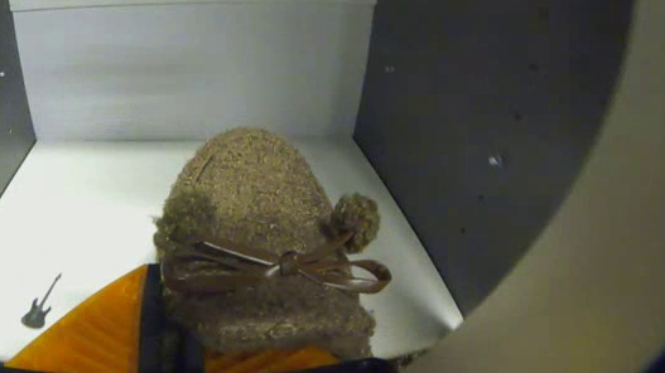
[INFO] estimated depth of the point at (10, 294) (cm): 19.5
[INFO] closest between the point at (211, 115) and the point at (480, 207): point at (480, 207)
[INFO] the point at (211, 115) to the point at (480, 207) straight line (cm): 26.3
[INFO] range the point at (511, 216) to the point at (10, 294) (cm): 30.1
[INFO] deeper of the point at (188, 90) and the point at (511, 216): point at (188, 90)
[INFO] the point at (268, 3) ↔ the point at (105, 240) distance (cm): 25.9
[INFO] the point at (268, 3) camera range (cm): 32.1
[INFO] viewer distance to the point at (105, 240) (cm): 25.7
